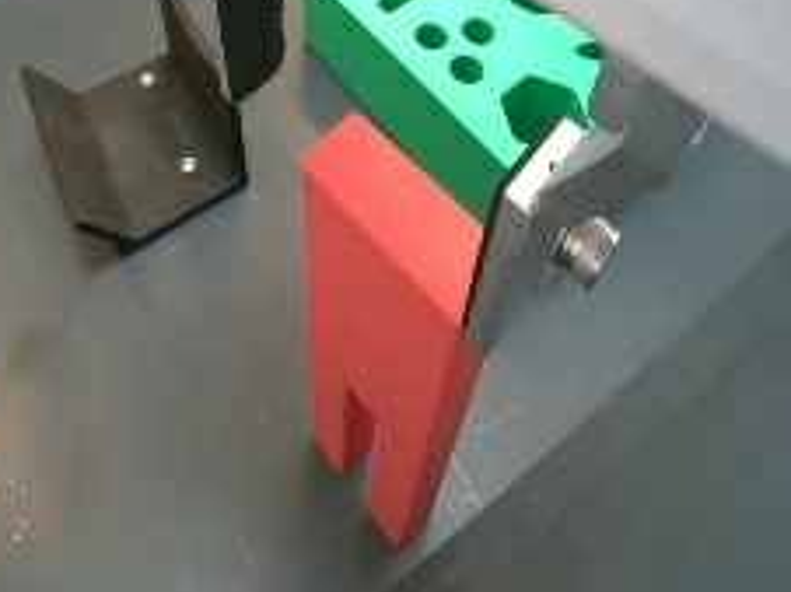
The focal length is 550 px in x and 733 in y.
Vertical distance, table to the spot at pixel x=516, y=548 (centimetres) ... 3.3
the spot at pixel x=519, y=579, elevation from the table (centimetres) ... 4.1
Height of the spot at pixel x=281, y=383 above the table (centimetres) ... 0.0
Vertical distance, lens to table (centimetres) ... 26.7
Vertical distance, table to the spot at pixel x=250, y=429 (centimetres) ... 0.0
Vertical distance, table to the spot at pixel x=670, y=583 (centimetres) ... 7.4
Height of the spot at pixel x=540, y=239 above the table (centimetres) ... 18.3
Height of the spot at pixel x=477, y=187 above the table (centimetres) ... 2.5
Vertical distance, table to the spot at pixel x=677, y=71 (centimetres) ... 22.5
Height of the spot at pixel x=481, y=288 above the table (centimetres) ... 16.2
